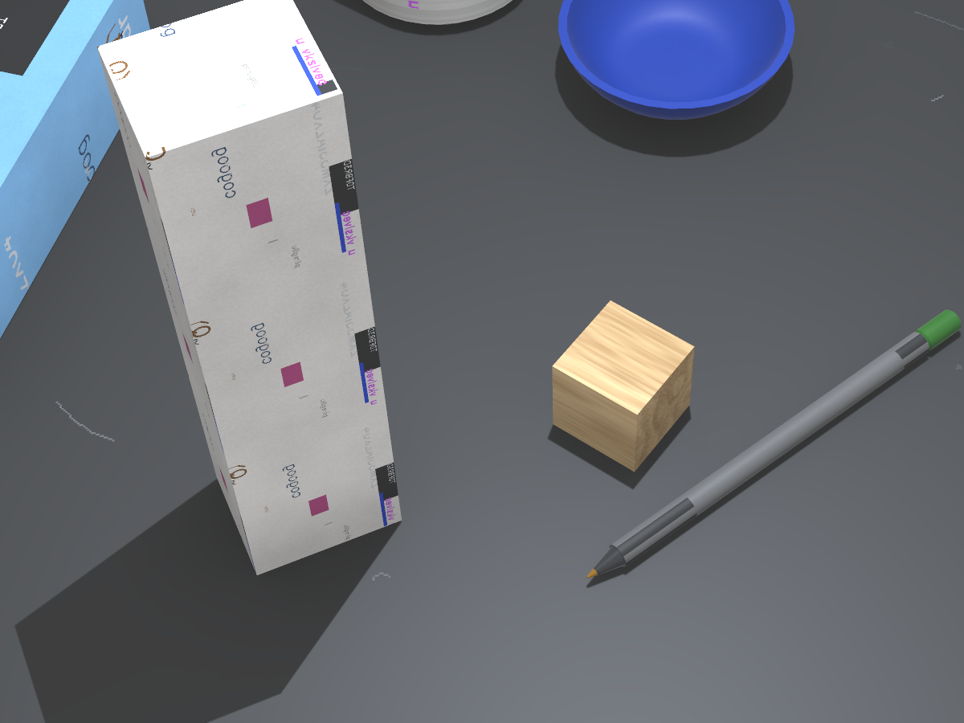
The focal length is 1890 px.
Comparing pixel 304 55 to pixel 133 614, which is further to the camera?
pixel 133 614

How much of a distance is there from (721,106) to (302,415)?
8.17 inches

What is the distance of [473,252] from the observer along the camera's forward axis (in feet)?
2.059

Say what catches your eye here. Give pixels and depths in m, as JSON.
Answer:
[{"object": "box", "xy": [263, 268], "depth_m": 0.455}, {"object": "pen", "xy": [777, 443], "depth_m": 0.569}]

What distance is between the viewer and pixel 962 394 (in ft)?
1.924

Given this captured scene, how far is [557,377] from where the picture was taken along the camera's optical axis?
564mm

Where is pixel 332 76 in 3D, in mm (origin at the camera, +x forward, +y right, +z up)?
(423, -33, 64)

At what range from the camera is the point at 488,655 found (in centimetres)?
53.9

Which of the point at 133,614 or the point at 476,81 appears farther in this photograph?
the point at 476,81

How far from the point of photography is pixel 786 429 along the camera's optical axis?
0.572 meters

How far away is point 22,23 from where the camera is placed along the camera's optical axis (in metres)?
0.633

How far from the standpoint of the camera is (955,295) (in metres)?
0.609

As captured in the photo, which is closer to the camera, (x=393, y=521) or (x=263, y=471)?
(x=263, y=471)

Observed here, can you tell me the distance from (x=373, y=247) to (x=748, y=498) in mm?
154

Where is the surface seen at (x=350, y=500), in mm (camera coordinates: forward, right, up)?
(547, -38, -40)

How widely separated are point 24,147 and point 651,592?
242 mm

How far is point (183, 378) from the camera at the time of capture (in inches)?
23.68

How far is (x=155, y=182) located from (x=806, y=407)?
0.789 ft
